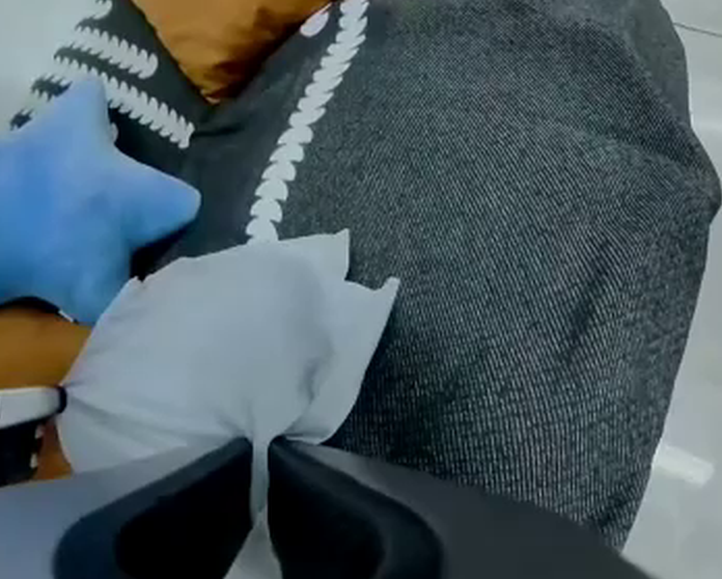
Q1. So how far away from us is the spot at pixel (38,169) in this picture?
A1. 7.7 inches

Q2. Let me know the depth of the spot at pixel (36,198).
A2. 7.7 inches

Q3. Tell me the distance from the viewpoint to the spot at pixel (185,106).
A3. 15.9 inches

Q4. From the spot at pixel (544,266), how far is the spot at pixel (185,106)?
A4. 20.7 inches

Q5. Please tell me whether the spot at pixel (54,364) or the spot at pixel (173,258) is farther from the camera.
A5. the spot at pixel (173,258)

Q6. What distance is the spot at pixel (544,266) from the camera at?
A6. 5.8 inches

